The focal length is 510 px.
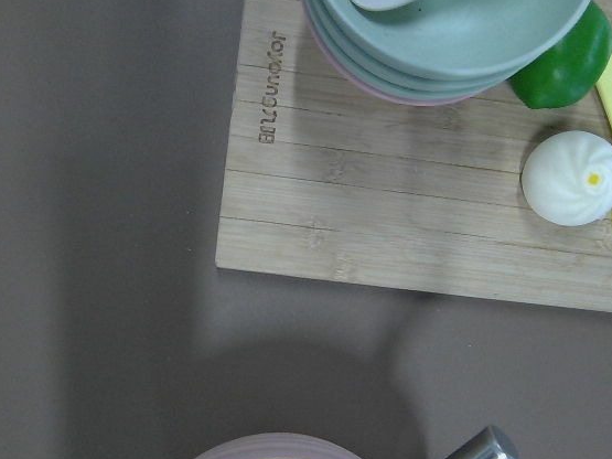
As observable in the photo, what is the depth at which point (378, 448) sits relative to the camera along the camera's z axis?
14.31 inches

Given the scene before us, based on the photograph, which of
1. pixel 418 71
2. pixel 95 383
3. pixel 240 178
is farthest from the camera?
pixel 95 383

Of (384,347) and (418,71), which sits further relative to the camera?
(384,347)

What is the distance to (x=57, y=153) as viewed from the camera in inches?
13.36

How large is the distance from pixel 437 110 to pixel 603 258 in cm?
15.2

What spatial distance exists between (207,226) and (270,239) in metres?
0.046

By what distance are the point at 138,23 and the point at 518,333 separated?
33.5 centimetres

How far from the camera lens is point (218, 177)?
344mm

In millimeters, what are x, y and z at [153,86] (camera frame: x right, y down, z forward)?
(-101, -95, 338)

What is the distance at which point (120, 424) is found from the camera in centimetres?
35.6

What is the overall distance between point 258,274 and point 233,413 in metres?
0.099

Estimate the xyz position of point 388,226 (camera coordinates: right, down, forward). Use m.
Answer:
(0.054, -0.002, 0.335)

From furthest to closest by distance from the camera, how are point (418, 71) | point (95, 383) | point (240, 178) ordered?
point (95, 383) > point (240, 178) > point (418, 71)

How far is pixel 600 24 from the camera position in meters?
0.284

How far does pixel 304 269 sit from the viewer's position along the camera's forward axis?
33.5cm

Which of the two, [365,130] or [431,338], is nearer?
[365,130]

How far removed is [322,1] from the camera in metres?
0.223

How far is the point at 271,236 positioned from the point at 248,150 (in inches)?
2.26

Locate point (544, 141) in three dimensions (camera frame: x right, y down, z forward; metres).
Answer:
(0.151, -0.056, 0.320)

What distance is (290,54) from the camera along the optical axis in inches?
12.70

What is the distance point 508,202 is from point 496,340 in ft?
0.326

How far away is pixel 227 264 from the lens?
0.333 meters

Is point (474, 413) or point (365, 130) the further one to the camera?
point (474, 413)
